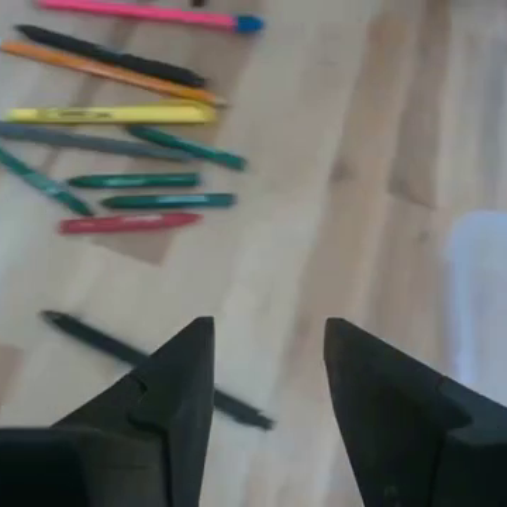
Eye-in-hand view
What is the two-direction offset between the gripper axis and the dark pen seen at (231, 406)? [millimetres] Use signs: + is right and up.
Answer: (-9, -113)
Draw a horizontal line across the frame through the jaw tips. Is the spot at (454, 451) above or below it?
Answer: below
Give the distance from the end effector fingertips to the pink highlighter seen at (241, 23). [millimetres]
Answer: 332
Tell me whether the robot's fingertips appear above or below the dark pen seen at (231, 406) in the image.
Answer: above
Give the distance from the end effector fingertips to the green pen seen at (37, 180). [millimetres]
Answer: 234
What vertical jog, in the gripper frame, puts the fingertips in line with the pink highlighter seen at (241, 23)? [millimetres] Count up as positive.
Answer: 103
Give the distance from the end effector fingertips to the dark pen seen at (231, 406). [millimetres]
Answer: 161
